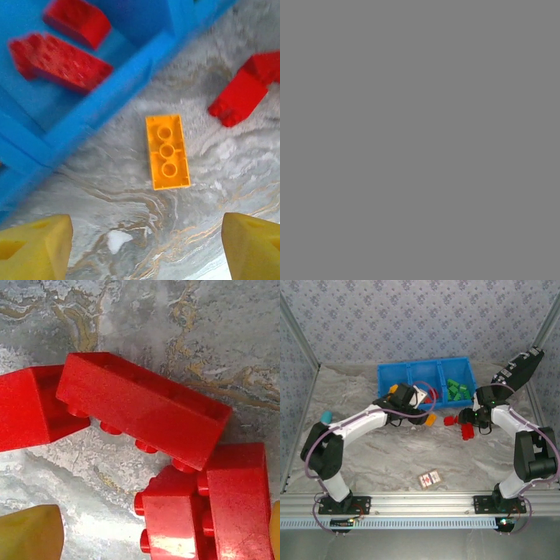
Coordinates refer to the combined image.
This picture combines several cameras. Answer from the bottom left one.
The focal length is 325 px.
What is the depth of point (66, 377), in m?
0.124
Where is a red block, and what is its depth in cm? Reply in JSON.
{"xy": [21, 408], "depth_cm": 13.2}
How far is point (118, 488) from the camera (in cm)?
15.9
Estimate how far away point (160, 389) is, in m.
0.120
